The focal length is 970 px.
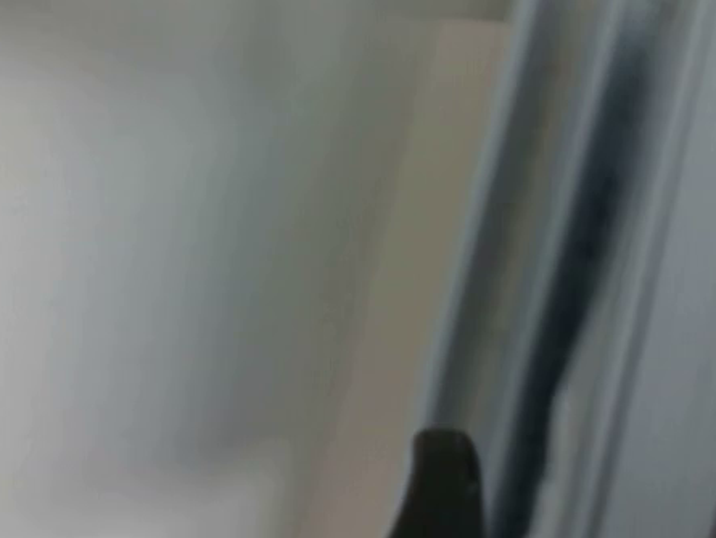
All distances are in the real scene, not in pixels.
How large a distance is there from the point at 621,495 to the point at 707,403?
21 mm

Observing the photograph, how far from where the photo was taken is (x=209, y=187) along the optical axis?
0.718 ft

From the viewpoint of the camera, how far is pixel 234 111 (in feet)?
0.726

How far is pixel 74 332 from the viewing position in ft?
0.628

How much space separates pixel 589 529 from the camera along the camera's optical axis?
0.535 feet

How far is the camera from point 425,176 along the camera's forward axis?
24.8 centimetres

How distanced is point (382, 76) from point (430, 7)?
0.029 m

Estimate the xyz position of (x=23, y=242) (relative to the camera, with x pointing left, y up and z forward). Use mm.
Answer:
(61, 5, 178)

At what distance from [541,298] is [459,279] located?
20 mm

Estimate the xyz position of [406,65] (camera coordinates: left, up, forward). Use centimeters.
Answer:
(-1.4, 5.7, 27.2)

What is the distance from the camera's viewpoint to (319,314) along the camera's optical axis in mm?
258

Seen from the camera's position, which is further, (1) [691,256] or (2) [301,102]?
(2) [301,102]

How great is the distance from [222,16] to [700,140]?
0.344ft

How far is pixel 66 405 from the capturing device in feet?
0.633

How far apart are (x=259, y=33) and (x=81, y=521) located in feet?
0.373

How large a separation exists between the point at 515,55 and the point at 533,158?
23 millimetres

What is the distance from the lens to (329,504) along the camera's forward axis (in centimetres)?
25.8

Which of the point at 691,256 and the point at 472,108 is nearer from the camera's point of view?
the point at 691,256

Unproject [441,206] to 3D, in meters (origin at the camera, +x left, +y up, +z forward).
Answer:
(-0.021, 0.015, 0.241)

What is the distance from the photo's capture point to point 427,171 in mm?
248
